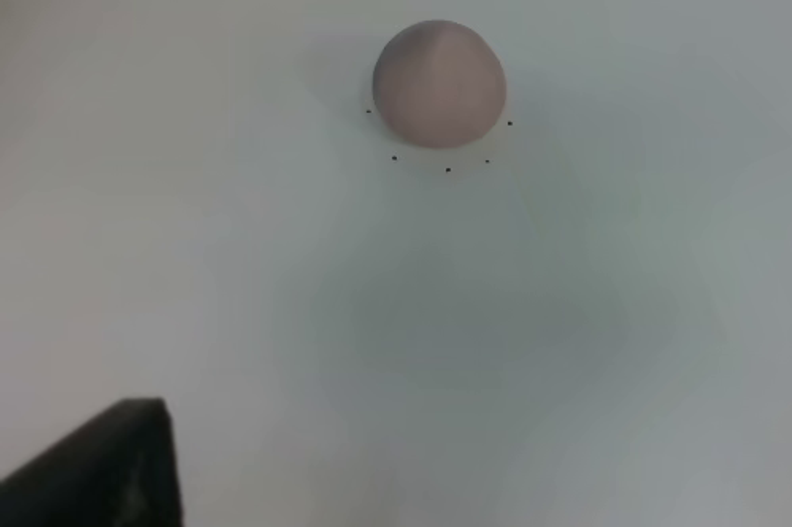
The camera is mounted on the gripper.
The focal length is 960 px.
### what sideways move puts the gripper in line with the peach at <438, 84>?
0.027 metres left

